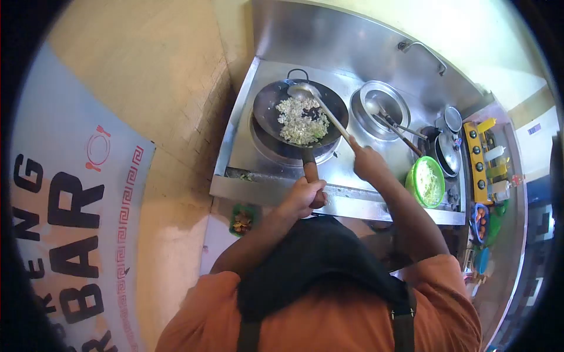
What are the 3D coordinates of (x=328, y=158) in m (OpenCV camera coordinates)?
(0.169, -0.079, 0.744)

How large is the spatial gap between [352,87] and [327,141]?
0.42 metres

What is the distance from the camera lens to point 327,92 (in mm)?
682

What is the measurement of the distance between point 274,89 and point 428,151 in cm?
82.0

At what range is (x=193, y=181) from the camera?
0.93m

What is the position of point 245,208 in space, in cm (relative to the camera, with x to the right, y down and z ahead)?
(-28.5, 21.1, 118.1)

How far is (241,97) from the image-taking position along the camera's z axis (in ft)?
2.41

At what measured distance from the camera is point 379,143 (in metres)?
0.79

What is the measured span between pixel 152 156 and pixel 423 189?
1.13m

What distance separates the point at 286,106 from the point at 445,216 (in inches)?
37.88

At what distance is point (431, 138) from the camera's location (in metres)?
0.73

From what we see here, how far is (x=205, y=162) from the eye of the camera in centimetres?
105.4

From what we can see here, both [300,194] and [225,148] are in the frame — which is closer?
[300,194]

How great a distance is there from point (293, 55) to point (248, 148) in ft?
1.96

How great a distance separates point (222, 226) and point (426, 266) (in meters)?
1.32

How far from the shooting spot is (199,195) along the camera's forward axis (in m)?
1.02

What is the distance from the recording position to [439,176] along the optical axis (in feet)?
2.09

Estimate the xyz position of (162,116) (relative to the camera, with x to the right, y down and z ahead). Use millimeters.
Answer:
(-473, -227, 536)

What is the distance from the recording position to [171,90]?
1.782 feet
